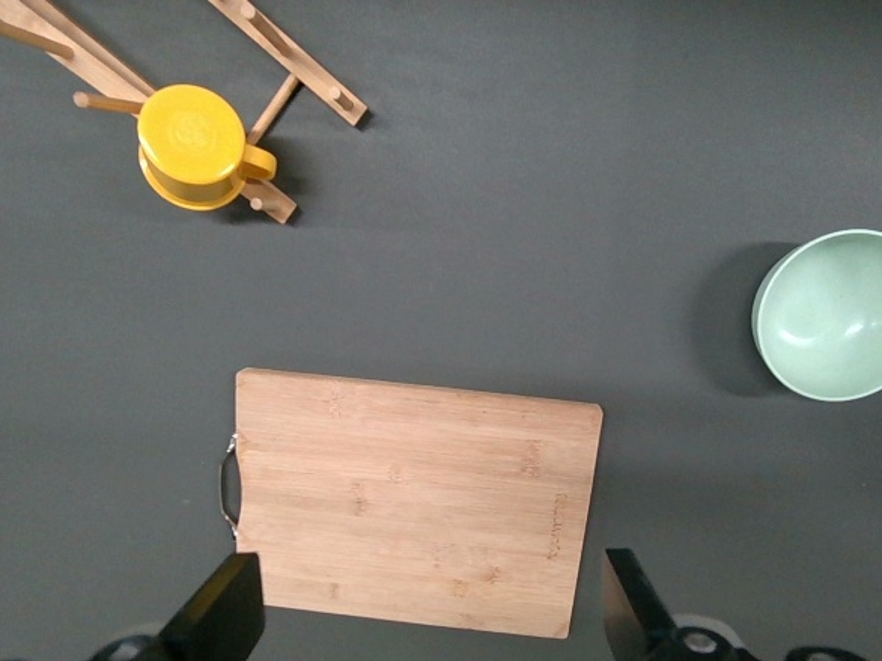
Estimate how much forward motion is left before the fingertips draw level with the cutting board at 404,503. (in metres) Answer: It's 0.38 m.
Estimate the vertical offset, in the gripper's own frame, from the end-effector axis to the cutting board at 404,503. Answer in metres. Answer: Move the gripper 0.10 m down.
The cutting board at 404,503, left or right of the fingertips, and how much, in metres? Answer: 0.05 m left, more or less.
